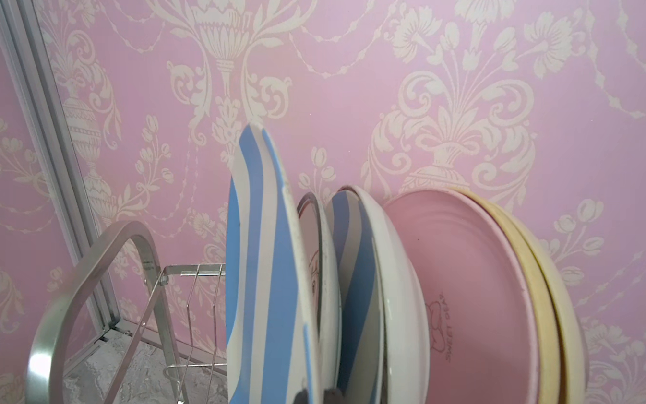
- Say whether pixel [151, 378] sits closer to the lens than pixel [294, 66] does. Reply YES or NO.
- NO
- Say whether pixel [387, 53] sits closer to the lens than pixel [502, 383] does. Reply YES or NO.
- NO
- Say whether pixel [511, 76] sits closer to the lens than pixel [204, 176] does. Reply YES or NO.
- YES
